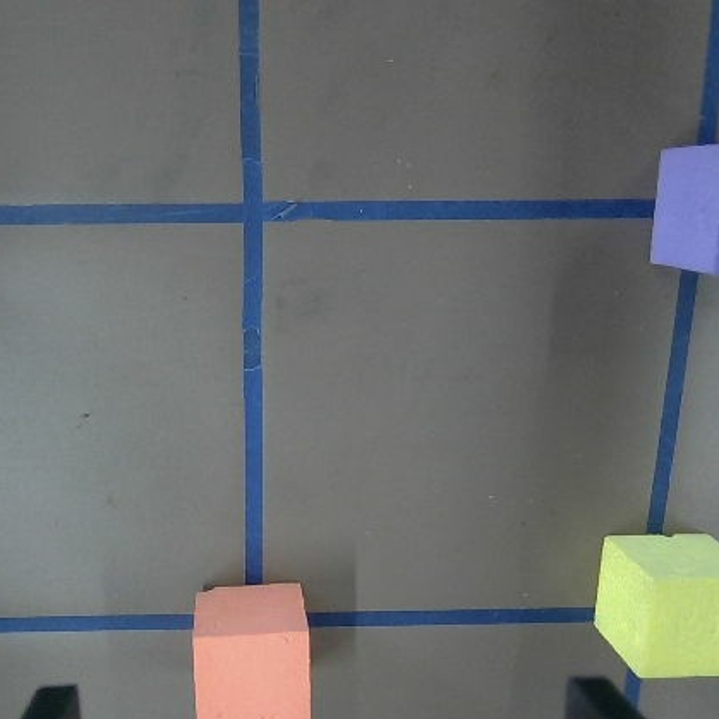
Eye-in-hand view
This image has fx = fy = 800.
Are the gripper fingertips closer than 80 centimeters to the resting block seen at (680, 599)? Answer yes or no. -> Yes
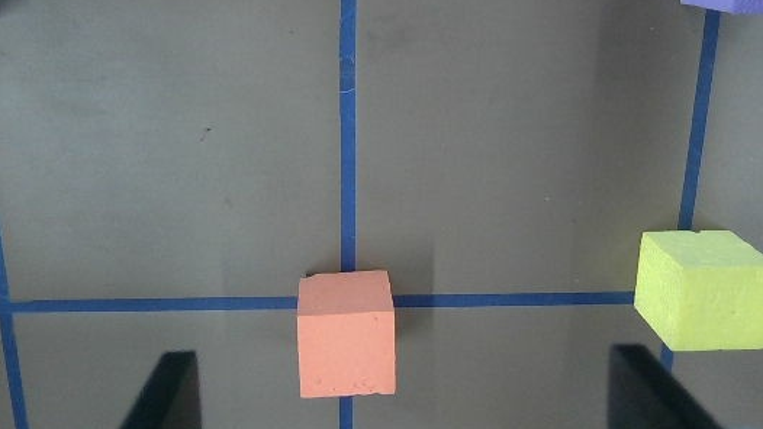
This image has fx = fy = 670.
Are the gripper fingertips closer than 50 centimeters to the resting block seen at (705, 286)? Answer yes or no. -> Yes
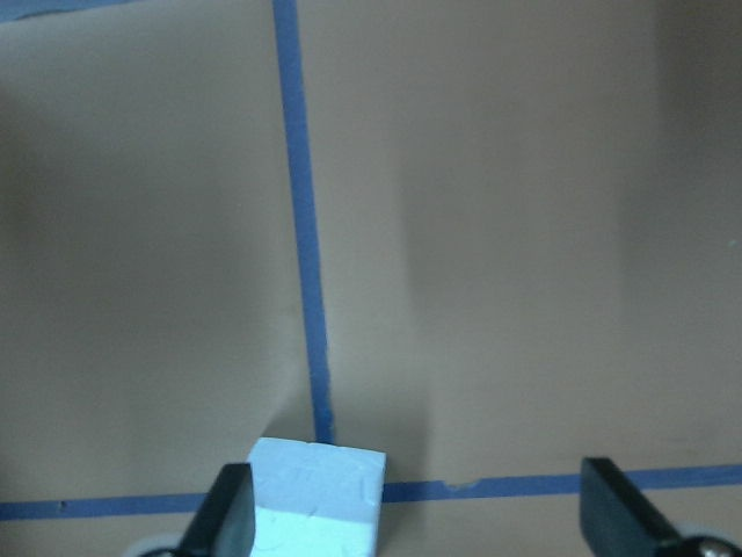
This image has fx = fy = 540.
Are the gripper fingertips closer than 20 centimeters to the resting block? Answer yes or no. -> Yes
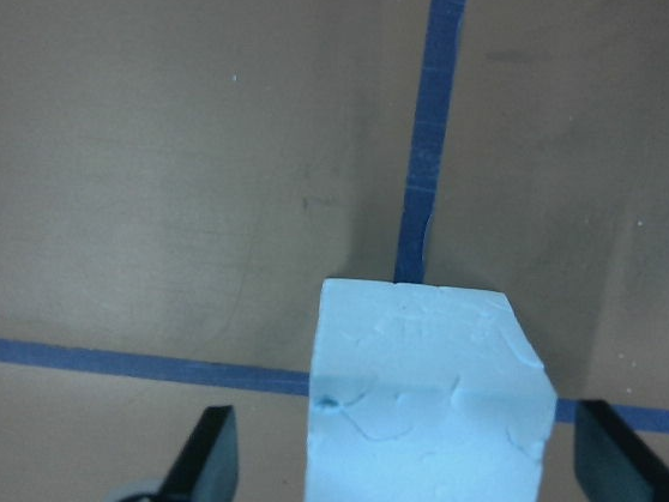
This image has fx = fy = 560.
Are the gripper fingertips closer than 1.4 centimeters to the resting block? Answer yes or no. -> No
